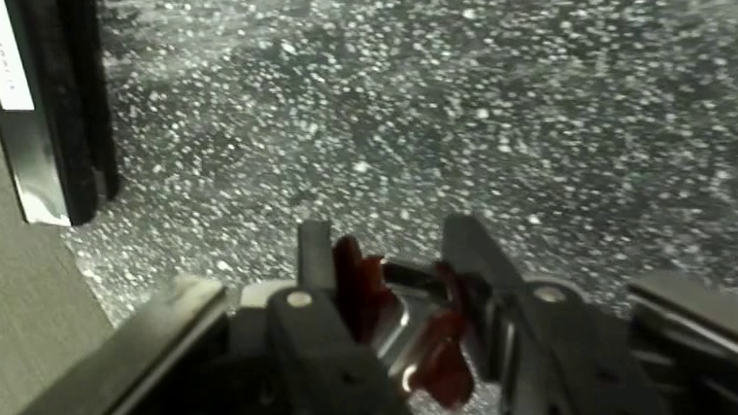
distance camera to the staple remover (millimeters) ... 158
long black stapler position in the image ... (8,39)
